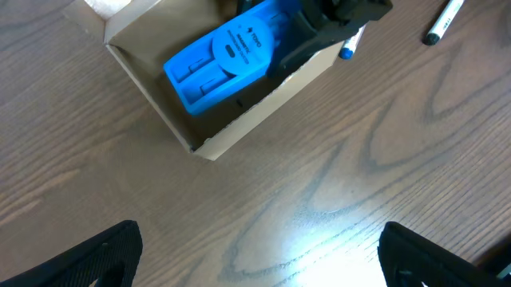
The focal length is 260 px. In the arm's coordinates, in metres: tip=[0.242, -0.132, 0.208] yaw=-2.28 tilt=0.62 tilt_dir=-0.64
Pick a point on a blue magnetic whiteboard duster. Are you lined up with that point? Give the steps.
Blue magnetic whiteboard duster: at (222, 63)
Going straight down, the gripper lands at: (265, 201)
Gap right in the picture ≈ -0.034 m
Gap up in the picture ≈ 0.121 m
Picture right, in the arm's axes = (cos(yaw), sin(yaw)) = (cos(-2.28), sin(-2.28)) = (-0.651, -0.759)
Picture up, in the arm's axes = (-sin(yaw), cos(yaw)) = (0.759, -0.651)
Move = gap right * picture right + gap up * picture up = -0.034 * (-0.651, -0.759) + 0.121 * (0.759, -0.651) = (0.114, -0.053) m
Target = tip + move = (0.242, -0.132) + (0.114, -0.053) = (0.356, -0.185) m
Length of the move = sqrt(0.114^2 + (-0.053)^2) = 0.126 m
Lined up (within 0.02 m)? 0.126 >= 0.02, so no
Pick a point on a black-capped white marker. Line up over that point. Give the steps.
Black-capped white marker: at (439, 29)
Going straight down, the gripper lands at: (265, 201)
Gap right in the picture ≈ 0.212 m
Gap up in the picture ≈ 0.207 m
Picture right, in the arm's axes = (cos(yaw), sin(yaw)) = (cos(-2.28), sin(-2.28)) = (-0.651, -0.759)
Picture up, in the arm's axes = (-sin(yaw), cos(yaw)) = (0.759, -0.651)
Move = gap right * picture right + gap up * picture up = 0.212 * (-0.651, -0.759) + 0.207 * (0.759, -0.651) = (0.019, -0.296) m
Target = tip + move = (0.242, -0.132) + (0.019, -0.296) = (0.261, -0.428) m
Length of the move = sqrt(0.019^2 + (-0.296)^2) = 0.297 m
Lined up before the move (within 0.02 m)? 0.297 >= 0.02, so no
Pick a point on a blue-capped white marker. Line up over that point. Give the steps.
Blue-capped white marker: at (348, 50)
Going straight down, the gripper lands at: (265, 201)
Gap right in the picture ≈ 0.102 m
Gap up in the picture ≈ 0.182 m
Picture right, in the arm's axes = (cos(yaw), sin(yaw)) = (cos(-2.28), sin(-2.28)) = (-0.651, -0.759)
Picture up, in the arm's axes = (-sin(yaw), cos(yaw)) = (0.759, -0.651)
Move = gap right * picture right + gap up * picture up = 0.102 * (-0.651, -0.759) + 0.182 * (0.759, -0.651) = (0.072, -0.196) m
Target = tip + move = (0.242, -0.132) + (0.072, -0.196) = (0.314, -0.328) m
Length of the move = sqrt(0.072^2 + (-0.196)^2) = 0.209 m
Lined up before the move (within 0.02 m)? 0.209 >= 0.02, so no
